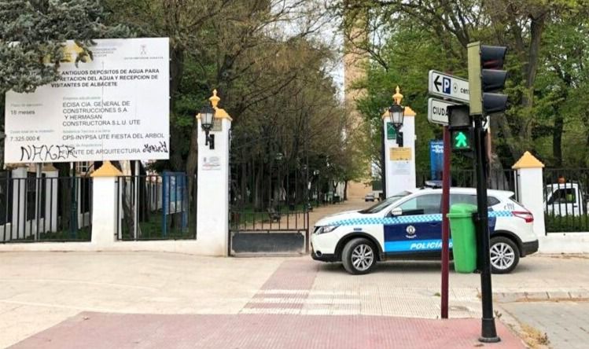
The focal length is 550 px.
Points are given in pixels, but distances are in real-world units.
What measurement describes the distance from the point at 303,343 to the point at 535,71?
15392 millimetres

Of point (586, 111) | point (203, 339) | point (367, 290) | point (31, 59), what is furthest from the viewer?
point (586, 111)

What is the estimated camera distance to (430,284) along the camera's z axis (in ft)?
33.6

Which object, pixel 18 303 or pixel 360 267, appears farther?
pixel 360 267

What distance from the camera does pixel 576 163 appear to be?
3212 cm

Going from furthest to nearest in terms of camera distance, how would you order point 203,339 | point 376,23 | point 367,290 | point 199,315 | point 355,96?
1. point 355,96
2. point 376,23
3. point 367,290
4. point 199,315
5. point 203,339

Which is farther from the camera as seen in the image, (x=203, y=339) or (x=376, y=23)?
(x=376, y=23)

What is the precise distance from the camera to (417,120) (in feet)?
89.7

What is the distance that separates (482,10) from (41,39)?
12.8 metres

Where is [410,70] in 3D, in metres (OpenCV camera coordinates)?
(4.53, -4.08, 21.66)

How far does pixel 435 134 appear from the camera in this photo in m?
27.2

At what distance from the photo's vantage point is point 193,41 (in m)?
16.4

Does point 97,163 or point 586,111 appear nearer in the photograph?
point 97,163

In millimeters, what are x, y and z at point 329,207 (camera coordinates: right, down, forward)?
(3246, 3065, 50719)

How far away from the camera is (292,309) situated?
27.5 feet

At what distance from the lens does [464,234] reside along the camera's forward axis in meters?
6.61

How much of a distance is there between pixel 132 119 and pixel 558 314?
430 inches

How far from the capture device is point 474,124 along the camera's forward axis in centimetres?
673

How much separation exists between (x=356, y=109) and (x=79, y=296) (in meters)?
26.0

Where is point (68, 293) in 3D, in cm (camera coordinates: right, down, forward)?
(-391, 207, 959)

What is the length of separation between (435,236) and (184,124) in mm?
11635

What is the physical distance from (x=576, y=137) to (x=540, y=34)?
15472mm

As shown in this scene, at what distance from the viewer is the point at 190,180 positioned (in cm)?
1683
